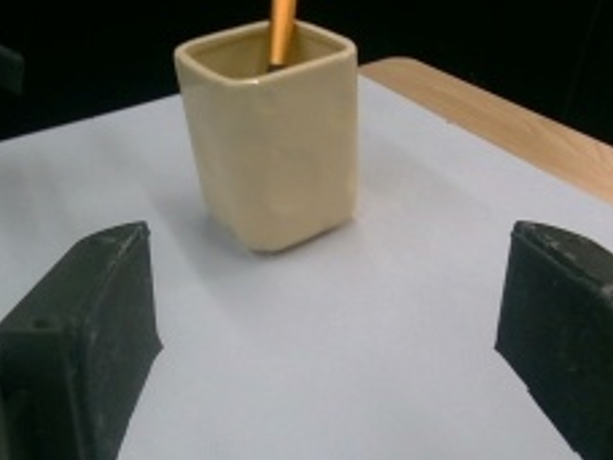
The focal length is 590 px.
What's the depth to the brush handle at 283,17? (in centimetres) Roughly 34.3 cm.
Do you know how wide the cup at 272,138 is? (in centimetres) Roughly 9.4 cm.
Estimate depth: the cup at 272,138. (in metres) Roughly 0.304 m.
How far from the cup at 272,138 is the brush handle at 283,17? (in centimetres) Roughly 9.0 cm.
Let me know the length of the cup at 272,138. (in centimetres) Roughly 13.8 cm.
